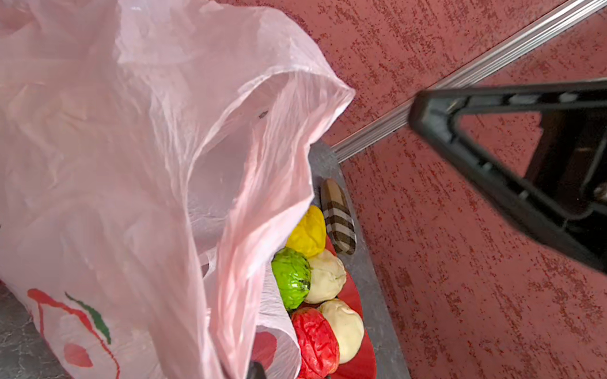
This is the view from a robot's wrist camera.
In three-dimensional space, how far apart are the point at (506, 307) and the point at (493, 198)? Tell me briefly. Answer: I get 71.4 cm.
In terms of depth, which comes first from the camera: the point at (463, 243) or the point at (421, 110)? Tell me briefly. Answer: Looks like the point at (421, 110).
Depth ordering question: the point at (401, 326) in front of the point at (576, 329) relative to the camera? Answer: No
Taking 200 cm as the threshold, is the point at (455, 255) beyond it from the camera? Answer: No
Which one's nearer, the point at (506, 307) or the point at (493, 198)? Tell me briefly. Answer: That would be the point at (493, 198).
